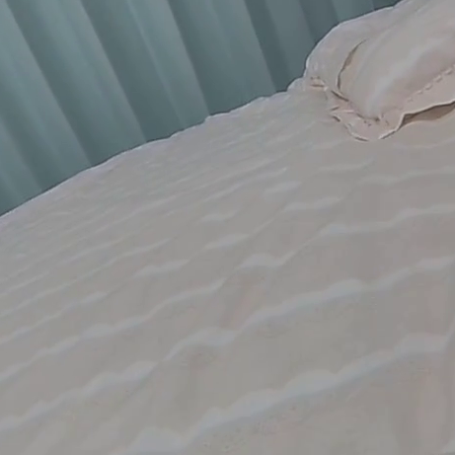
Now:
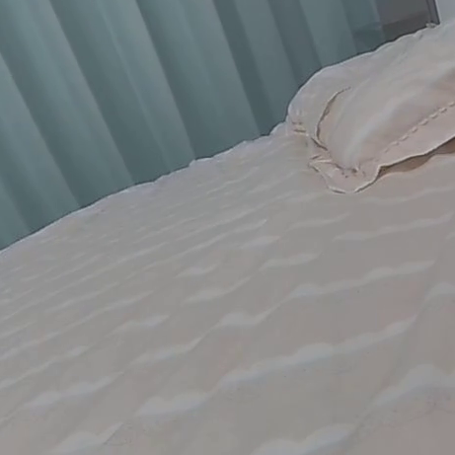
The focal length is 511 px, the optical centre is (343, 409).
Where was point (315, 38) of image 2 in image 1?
[336, 5]
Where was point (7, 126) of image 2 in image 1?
[18, 86]
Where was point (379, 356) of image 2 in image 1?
[415, 292]
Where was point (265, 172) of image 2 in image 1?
[284, 124]
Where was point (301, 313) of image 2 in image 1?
[331, 253]
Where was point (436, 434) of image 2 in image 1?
out of view
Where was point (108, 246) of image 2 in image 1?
[124, 199]
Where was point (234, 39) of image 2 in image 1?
out of view
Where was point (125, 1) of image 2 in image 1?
out of view
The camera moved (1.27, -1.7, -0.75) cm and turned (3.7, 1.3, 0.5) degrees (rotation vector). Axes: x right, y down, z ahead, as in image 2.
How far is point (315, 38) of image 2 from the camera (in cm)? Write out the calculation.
In image 1: (336, 5)
Lens distortion: too large to triangulate
Estimated depth ~ 130.8 cm
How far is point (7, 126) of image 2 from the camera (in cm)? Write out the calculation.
In image 1: (18, 86)
Lens distortion: too large to triangulate
Estimated depth ~ 120.1 cm
